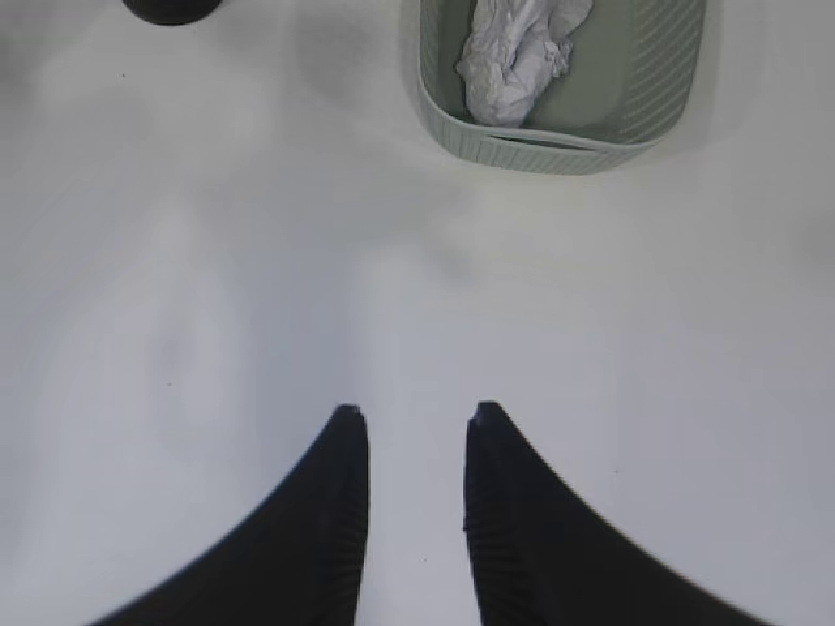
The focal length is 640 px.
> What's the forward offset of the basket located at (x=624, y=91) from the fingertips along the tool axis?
33.9 cm more.
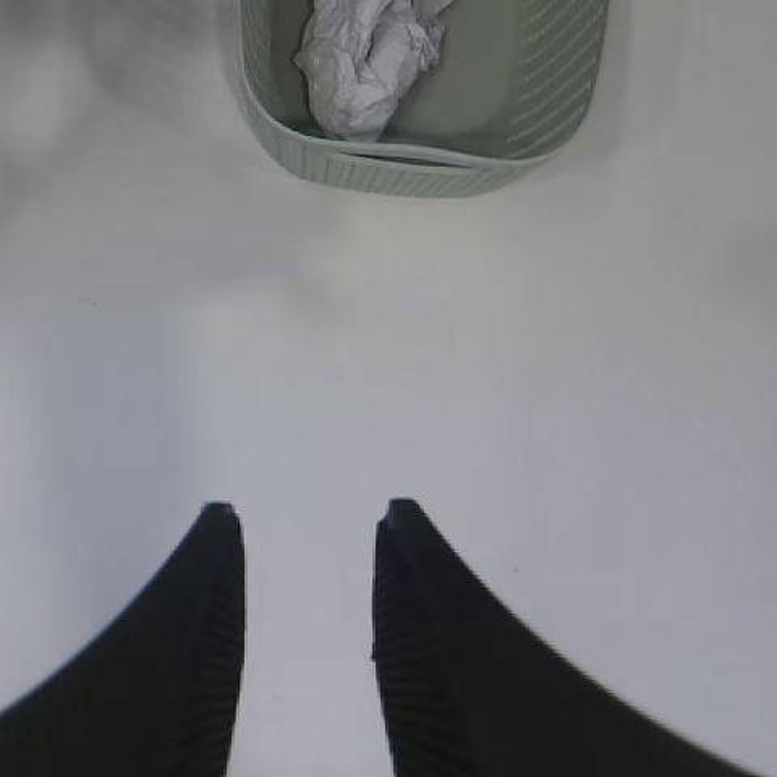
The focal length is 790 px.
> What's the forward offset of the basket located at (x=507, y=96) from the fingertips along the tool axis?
33.0 cm more.
